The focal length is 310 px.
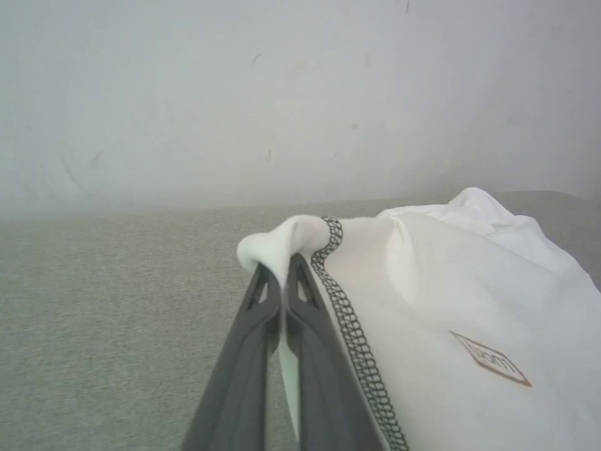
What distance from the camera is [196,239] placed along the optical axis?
30.2cm

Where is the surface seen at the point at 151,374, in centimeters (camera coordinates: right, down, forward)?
(-9.2, 9.3, 19.1)

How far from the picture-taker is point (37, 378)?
0.179 m

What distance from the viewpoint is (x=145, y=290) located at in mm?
241

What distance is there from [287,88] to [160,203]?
0.833 ft

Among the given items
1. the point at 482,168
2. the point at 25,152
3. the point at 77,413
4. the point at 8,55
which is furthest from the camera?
the point at 482,168

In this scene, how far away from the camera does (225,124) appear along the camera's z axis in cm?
41.2

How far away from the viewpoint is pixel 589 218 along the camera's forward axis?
1.563ft

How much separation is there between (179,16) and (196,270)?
0.267 meters

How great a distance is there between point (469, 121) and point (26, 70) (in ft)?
2.027

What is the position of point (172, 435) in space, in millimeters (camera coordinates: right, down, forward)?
(-70, 115, 168)

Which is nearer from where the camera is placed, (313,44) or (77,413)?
(77,413)

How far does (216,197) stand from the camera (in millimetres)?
490

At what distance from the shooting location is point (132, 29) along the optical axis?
31.0 cm

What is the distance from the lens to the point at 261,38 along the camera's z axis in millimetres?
351

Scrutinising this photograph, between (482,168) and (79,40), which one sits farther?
(482,168)

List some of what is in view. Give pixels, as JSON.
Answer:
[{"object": "white fabric", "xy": [457, 301]}]

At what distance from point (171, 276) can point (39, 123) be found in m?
0.274
